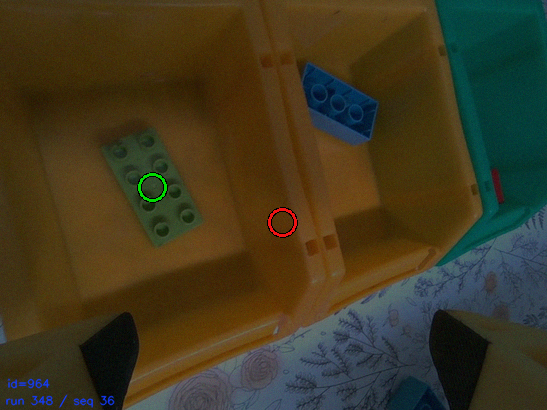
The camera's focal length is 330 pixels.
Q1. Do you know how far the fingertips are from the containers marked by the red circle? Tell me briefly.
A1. Approximately 7.7cm.

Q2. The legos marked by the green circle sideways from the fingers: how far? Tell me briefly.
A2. 7.3cm to the left, roughly.

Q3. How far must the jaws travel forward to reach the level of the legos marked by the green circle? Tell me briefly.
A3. About 10.5cm, forward only.

